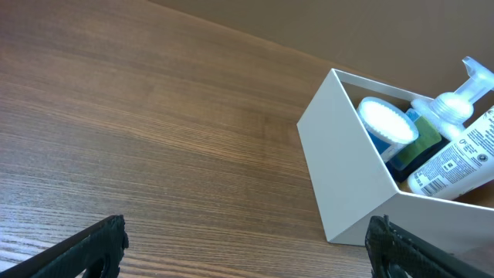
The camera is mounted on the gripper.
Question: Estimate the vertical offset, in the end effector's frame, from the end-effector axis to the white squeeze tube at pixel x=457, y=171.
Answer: down by 8.2 centimetres

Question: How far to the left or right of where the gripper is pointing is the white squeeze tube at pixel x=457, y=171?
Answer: right by 23.6 centimetres

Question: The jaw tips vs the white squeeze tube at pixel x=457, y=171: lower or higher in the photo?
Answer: lower

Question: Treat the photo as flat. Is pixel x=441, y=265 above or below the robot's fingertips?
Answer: below

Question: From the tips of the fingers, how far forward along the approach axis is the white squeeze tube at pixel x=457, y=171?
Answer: ~16.5 centimetres

